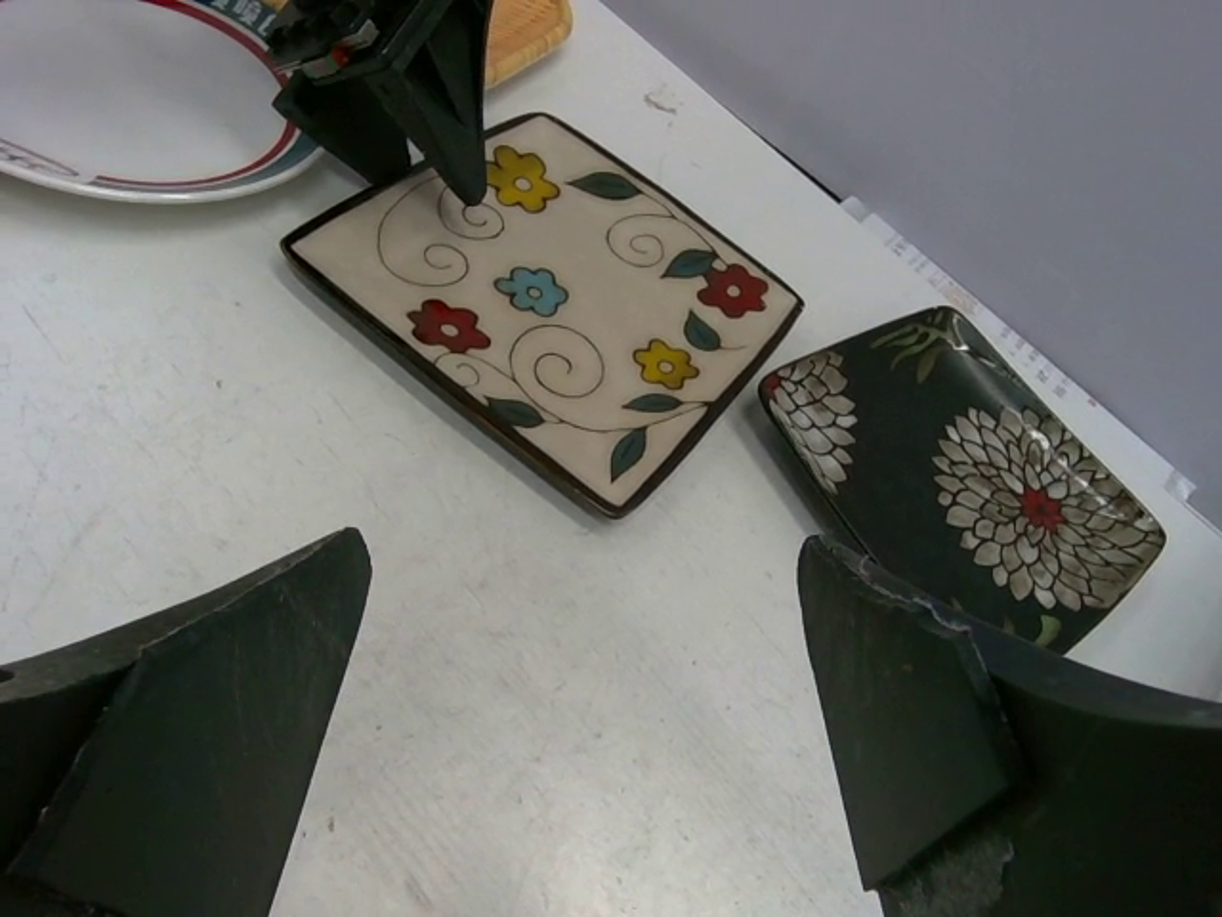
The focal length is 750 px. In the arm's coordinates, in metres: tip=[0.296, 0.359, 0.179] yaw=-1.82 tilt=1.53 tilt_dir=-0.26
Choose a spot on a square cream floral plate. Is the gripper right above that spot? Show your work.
Square cream floral plate: at (583, 316)
Spot straight below the gripper: (466, 762)
Gap right in the image ≈ 0.031 m
Gap up in the image ≈ 0.228 m
Image right, in the arm's axes = (cos(yaw), sin(yaw)) = (cos(-1.82), sin(-1.82)) = (-0.247, -0.969)
Image up, in the arm's axes = (-sin(yaw), cos(yaw)) = (0.969, -0.247)
Move = gap right · image right + gap up · image up = 0.031 · (-0.247, -0.969) + 0.228 · (0.969, -0.247) = (0.213, -0.086) m
New position = tip + move = (0.296, 0.359) + (0.213, -0.086) = (0.509, 0.273) m
Distance to move = √(0.213² + (-0.086)²) = 0.230 m
Lined up (within 0.02 m)? 0.230 ≥ 0.02, so no
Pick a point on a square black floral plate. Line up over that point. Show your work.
Square black floral plate: at (930, 449)
Spot straight below the gripper: (466, 762)
Gap right in the image ≈ 0.239 m
Gap up in the image ≈ 0.190 m
Image right, in the arm's axes = (cos(yaw), sin(yaw)) = (cos(-1.82), sin(-1.82)) = (-0.247, -0.969)
Image up, in the arm's axes = (-sin(yaw), cos(yaw)) = (0.969, -0.247)
Move = gap right · image right + gap up · image up = 0.239 · (-0.247, -0.969) + 0.190 · (0.969, -0.247) = (0.125, -0.279) m
New position = tip + move = (0.296, 0.359) + (0.125, -0.279) = (0.421, 0.080) m
Distance to move = √(0.125² + (-0.279)²) = 0.306 m
Already lined up (within 0.02 m)? 0.306 ≥ 0.02, so no
